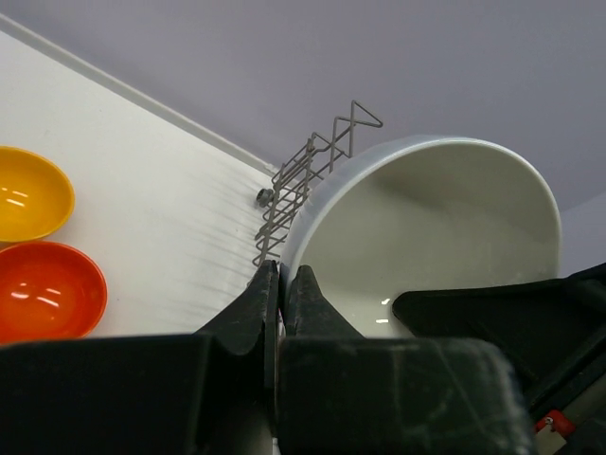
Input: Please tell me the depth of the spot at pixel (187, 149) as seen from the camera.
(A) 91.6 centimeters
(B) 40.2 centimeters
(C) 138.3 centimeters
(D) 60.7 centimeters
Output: D
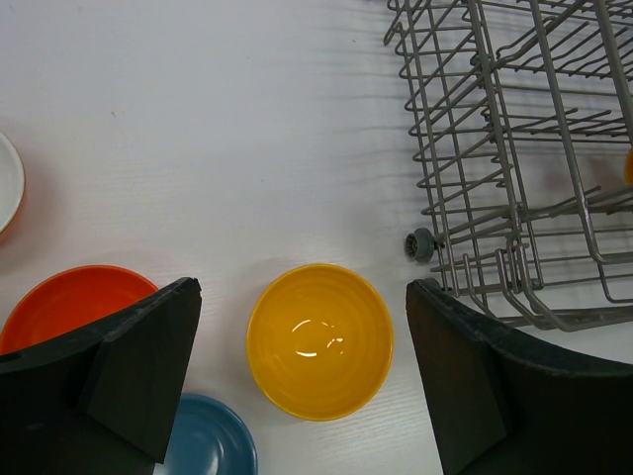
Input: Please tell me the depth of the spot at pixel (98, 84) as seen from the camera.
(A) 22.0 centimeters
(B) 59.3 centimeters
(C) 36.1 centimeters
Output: C
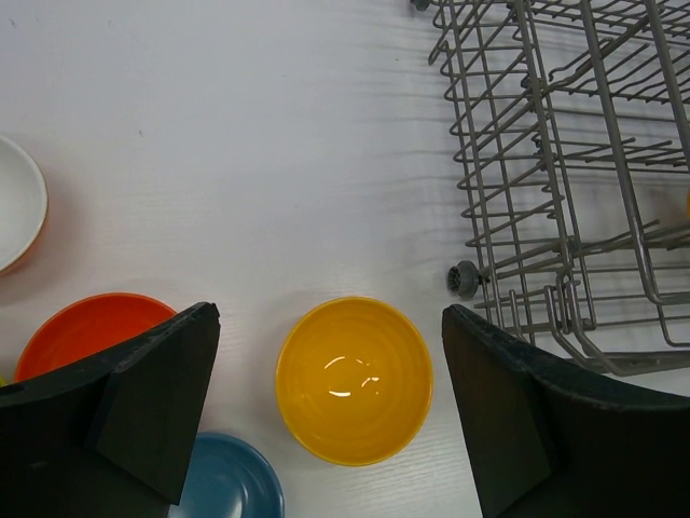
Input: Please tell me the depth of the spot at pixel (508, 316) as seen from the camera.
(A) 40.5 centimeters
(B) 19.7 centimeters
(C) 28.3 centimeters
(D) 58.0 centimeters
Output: A
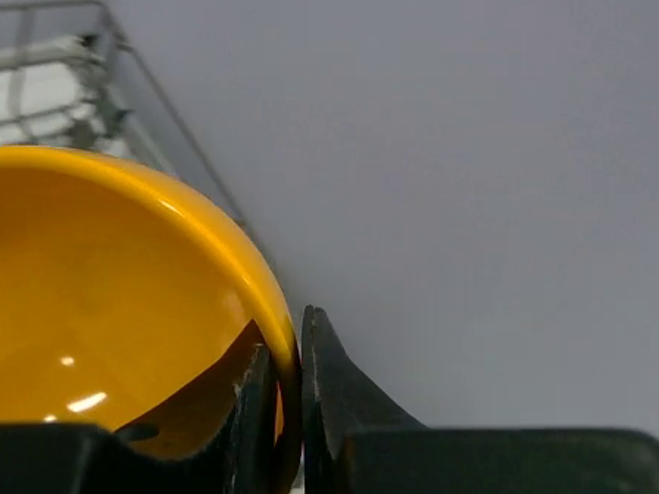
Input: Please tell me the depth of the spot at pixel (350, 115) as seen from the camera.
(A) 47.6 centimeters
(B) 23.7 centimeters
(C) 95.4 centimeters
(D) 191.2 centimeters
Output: A
